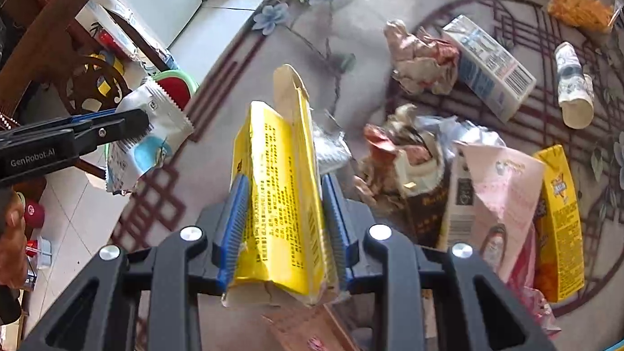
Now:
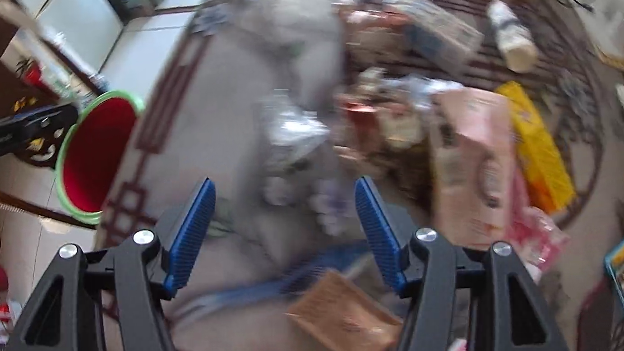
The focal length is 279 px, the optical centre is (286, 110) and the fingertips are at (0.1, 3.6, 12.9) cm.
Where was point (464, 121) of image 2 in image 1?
[485, 183]
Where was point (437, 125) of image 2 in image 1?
[457, 178]
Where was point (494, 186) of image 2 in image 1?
[495, 261]
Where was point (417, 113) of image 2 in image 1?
[439, 161]
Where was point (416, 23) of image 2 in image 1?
[470, 57]
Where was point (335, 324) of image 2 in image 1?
[301, 339]
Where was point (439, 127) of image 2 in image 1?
[458, 181]
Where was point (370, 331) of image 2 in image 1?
out of view
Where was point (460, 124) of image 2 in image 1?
[479, 186]
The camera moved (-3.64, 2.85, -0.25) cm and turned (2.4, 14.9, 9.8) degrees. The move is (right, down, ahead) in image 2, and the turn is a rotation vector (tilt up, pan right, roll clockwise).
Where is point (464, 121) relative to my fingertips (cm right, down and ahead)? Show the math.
Same point in image 1: (485, 183)
Lens distortion: too large to triangulate
Estimated depth ≈ 18.4 cm
Right of the camera ≈ 13.9 cm
Down from the camera ≈ 0.8 cm
Offset = (right, down, depth) - fingertips = (13.9, 0.8, 18.4) - (0.1, 3.6, 12.9) = (13.8, -2.8, 5.5) cm
Between the fingers? no
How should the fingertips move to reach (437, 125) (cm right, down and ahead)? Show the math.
Same point in image 1: (457, 178)
Lens distortion: too large to triangulate
Estimated depth ≈ 20.6 cm
Right of the camera ≈ 12.5 cm
Down from the camera ≈ 1.2 cm
Offset = (right, down, depth) - fingertips = (12.5, 1.2, 20.6) - (0.1, 3.6, 12.9) = (12.4, -2.4, 7.7) cm
Between the fingers? no
